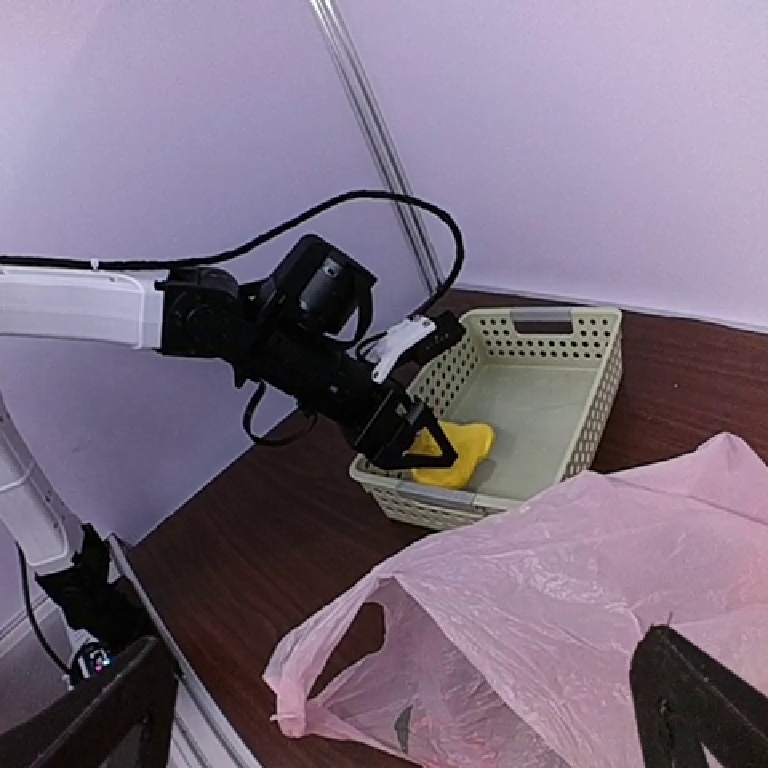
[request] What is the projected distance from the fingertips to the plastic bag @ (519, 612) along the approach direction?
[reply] 11.0 centimetres.
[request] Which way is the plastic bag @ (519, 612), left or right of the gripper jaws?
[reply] Right.
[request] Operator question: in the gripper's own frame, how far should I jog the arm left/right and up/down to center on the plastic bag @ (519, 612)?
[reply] Right: 5.5 centimetres, down: 10.6 centimetres.
